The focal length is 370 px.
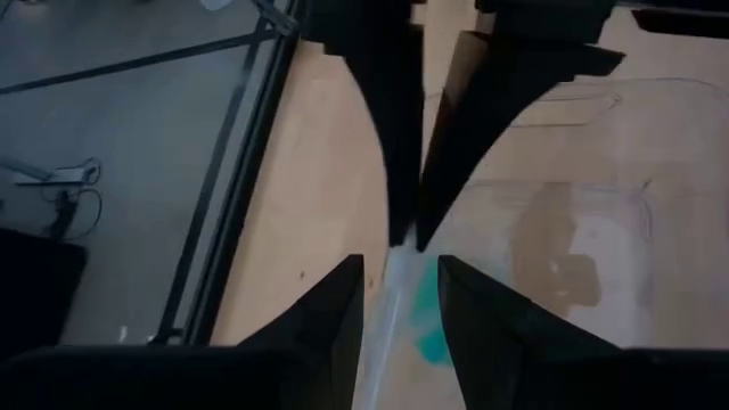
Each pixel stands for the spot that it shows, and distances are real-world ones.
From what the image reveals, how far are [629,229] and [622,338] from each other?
0.08m

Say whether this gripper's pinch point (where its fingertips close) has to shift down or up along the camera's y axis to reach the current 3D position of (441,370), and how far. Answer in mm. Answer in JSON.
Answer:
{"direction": "down", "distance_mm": 104}

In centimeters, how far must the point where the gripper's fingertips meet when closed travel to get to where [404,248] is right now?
2.6

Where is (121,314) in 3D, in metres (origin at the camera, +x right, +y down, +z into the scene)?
(-1.112, 0.483, 1.654)

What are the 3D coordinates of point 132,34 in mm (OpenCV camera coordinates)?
(-1630, -1209, 2540)

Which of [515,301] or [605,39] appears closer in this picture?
[515,301]

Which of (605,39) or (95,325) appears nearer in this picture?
(605,39)

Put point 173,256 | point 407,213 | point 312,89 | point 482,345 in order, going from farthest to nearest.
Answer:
point 173,256
point 312,89
point 407,213
point 482,345

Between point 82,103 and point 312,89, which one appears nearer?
point 312,89

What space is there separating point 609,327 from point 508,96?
8.91 inches

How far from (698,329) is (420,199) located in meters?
0.23

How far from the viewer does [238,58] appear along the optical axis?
6.431 ft

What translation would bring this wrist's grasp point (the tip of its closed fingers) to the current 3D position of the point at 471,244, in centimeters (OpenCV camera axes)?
(7.5, 1.0, 19.2)

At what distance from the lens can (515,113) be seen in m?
0.10

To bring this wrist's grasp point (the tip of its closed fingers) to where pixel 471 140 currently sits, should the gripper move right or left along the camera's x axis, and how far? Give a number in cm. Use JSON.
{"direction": "right", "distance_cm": 2.0}

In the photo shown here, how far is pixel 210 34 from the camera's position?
214.2 cm

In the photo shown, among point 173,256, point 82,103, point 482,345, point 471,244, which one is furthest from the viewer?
point 82,103

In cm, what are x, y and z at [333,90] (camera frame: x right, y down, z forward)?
(-3.9, -13.5, 42.2)

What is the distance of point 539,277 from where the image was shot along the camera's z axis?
27.4cm

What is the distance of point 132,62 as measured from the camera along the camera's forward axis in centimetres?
242.5

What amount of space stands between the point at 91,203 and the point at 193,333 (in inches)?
84.57

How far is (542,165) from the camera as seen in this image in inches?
11.83

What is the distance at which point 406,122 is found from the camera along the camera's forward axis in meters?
0.11

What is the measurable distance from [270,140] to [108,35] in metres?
3.12

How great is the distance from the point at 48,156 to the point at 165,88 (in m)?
1.01

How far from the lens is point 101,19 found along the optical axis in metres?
2.84

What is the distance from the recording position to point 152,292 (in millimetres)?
1633
